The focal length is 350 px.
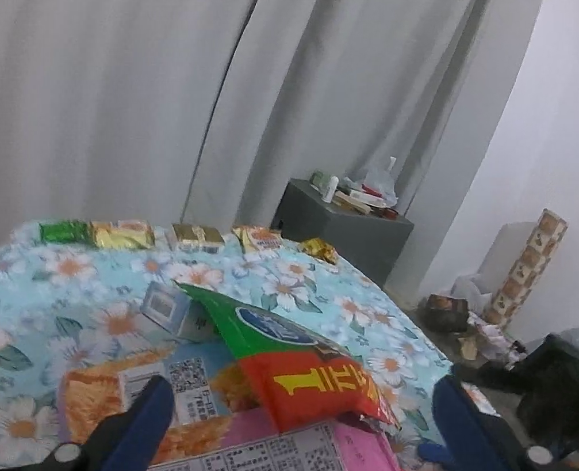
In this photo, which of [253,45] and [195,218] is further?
[195,218]

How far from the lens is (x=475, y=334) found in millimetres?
1505

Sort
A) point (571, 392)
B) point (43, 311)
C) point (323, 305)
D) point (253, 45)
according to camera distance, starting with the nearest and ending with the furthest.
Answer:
point (571, 392) < point (43, 311) < point (323, 305) < point (253, 45)

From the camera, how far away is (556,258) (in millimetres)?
1490

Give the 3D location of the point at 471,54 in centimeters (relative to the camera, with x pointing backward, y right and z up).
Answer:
(-143.4, 87.8, 93.4)

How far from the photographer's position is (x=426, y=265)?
64.37 inches

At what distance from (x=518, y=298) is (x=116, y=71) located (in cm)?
197.8

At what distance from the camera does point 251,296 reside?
17.24 inches

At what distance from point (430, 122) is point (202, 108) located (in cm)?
116.3

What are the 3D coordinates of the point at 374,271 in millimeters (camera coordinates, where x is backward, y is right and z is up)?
(-1595, 391, -161)

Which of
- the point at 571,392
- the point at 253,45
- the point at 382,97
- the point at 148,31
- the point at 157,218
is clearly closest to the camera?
the point at 571,392

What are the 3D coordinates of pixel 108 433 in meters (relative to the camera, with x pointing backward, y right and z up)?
(-0.074, -0.049, -0.050)

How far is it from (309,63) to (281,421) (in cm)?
118.7

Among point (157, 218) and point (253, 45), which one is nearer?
point (253, 45)

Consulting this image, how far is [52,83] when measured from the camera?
2.526 feet

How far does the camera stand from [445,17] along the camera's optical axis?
1.335 meters

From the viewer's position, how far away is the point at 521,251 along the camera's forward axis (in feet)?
5.601

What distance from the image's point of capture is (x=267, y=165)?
128.4 centimetres

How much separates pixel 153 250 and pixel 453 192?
1.461m

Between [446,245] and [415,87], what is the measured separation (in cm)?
77.9

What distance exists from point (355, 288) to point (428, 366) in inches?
7.27

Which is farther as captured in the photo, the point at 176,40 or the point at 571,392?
the point at 176,40

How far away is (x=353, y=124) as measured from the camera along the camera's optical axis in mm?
1485
